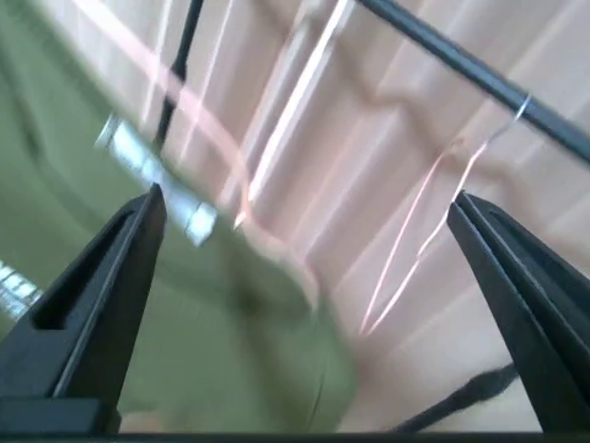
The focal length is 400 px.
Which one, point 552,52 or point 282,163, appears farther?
point 282,163

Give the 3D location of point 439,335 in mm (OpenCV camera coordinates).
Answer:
(287, 225, 801)

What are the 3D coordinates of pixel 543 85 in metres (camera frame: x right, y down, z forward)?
(0.336, -0.183, 0.547)

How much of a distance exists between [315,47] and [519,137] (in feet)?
1.163

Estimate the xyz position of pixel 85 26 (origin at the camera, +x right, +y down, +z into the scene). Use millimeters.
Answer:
(-542, -505, 1009)

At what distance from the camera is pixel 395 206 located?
2.450 feet

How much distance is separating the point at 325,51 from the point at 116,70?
2.040ft

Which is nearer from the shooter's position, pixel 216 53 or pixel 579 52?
pixel 579 52

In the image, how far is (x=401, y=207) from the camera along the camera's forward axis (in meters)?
0.739

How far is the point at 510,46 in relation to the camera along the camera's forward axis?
544 millimetres

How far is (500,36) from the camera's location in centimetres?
54.7

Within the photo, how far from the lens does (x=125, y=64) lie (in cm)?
98.5

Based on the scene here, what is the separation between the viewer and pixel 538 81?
54.9 cm

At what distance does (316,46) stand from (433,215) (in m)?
0.357

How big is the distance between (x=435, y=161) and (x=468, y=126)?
0.078 meters

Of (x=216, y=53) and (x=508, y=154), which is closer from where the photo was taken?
(x=508, y=154)

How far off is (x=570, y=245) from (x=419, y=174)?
0.796ft

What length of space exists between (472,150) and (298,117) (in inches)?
12.48

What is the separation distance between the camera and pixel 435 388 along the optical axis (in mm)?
873

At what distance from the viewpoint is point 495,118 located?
0.585 metres

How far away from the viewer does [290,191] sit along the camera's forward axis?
87.2 cm
